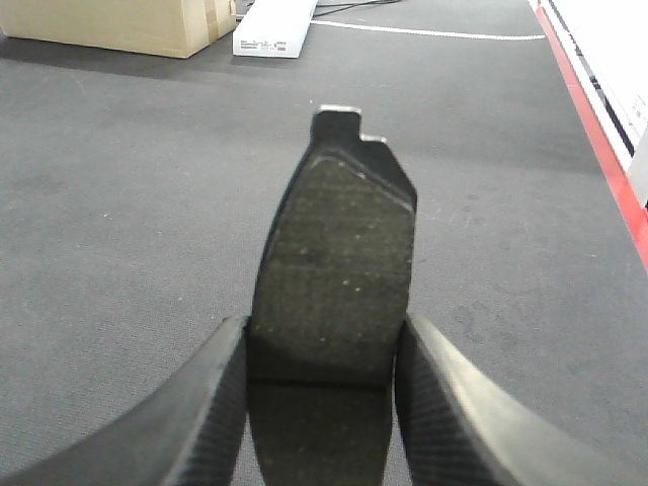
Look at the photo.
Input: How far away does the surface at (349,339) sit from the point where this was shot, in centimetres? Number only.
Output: 12
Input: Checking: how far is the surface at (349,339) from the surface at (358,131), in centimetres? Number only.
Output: 5
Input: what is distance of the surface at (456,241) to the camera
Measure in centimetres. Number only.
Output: 57
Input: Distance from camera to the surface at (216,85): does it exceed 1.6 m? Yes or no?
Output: No
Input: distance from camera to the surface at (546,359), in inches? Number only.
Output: 17
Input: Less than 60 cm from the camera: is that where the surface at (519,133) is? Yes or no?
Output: No
